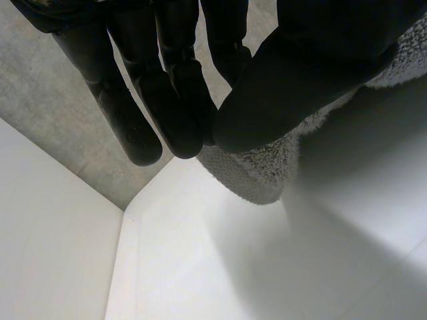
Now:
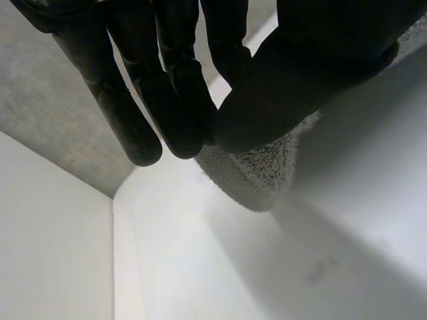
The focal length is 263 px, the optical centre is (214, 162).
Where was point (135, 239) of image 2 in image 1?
[137, 258]
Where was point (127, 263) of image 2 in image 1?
[125, 286]
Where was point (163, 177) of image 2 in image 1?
[178, 187]
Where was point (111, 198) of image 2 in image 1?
[123, 210]
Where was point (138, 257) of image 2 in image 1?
[137, 281]
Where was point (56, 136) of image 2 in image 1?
[71, 138]
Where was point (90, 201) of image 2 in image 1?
[98, 211]
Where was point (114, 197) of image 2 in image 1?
[125, 210]
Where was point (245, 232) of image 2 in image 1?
[276, 260]
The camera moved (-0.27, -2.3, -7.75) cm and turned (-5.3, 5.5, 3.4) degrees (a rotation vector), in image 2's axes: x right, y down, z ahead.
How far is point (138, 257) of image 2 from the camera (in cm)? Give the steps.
Match in image 1: (137, 281)
Lens distortion: small
Corrected for the turn = (137, 281) rotated by (5.3, -5.5, -3.4) degrees = (119, 261)
Disparity in x = 119 - 138 = -19 px
Pixels from centre = 119 - 214 = -95 px
Depth = (focal length * move right - pixels from centre * move ahead) / disparity = (263 * (-0.27) - (-95) * (-7.75)) / (-19) = (-71.01 - 736.25) / (-19) = -807.26 / (-19) = 42.5 cm
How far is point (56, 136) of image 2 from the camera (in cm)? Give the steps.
Match in image 1: (71, 138)
Lens distortion: small
Corrected for the turn = (71, 138) rotated by (5.3, -5.5, -3.4) degrees = (32, 121)
Disparity in x = 32 - 56 = -24 px
Pixels from centre = 32 - 214 = -182 px
Depth = (focal length * move right - pixels from centre * move ahead) / disparity = (263 * (-0.27) - (-182) * (-7.75)) / (-24) = (-71.01 - 1410.5) / (-24) = -1481.51 / (-24) = 61.7 cm
